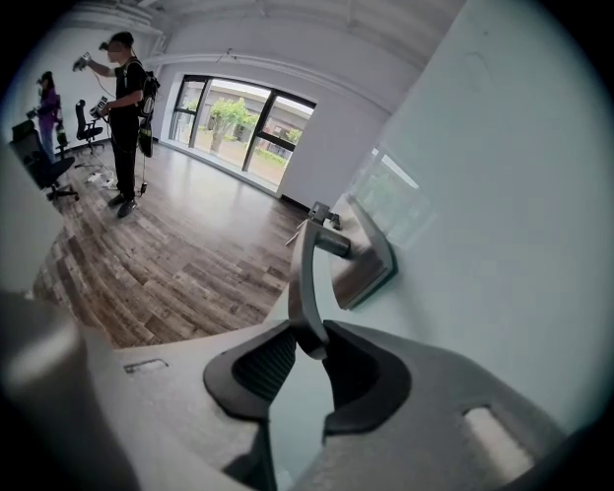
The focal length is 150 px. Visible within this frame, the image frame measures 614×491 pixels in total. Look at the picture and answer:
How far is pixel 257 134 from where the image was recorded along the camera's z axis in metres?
2.19

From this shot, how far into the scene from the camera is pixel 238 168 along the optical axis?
250.6 centimetres

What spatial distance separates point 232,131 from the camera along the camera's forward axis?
7.373 ft

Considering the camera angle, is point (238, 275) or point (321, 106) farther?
point (321, 106)

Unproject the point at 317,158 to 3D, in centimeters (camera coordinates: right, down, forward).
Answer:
(15.7, -130.2, 204.2)

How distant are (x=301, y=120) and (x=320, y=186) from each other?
1.15 meters

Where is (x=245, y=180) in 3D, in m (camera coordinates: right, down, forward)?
(-1.060, -1.115, 2.374)

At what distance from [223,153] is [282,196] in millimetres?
1591

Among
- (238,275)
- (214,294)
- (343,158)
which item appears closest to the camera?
(214,294)

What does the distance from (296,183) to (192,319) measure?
217.9 centimetres

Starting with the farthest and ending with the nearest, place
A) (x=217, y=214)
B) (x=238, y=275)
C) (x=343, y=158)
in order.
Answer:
(x=343, y=158) > (x=217, y=214) > (x=238, y=275)

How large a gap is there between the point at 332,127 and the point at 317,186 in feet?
2.98

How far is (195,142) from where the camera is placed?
7.897 feet

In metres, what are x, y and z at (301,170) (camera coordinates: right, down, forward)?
(-0.095, -1.171, 2.175)

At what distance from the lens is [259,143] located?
2.29 meters

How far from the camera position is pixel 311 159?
81.39 inches

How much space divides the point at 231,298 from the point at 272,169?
227.2 cm

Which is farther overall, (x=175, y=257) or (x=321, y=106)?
(x=321, y=106)

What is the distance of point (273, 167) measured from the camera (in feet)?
8.00

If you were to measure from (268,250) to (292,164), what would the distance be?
1.50m

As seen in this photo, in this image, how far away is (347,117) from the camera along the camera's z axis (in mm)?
1697

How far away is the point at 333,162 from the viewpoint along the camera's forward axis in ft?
6.60

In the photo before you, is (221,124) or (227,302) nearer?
(227,302)
